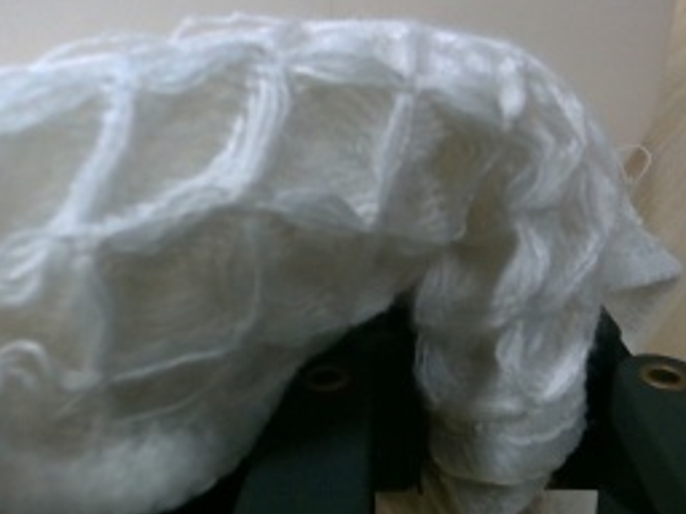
What depth would a depth sensor at the camera report for pixel (649, 504)? Reply in plain English. Answer: Along the camera's viewing axis, pixel (649, 504) is 6.1 cm out.
How far from pixel (397, 124) is pixel (221, 485)? Reply in plain English. Answer: Going straight from pixel (221, 485) to pixel (397, 124) covers 4.2 cm.
Is distance camera to pixel (400, 36) smaller than 3.5 cm? True or false? Answer: false
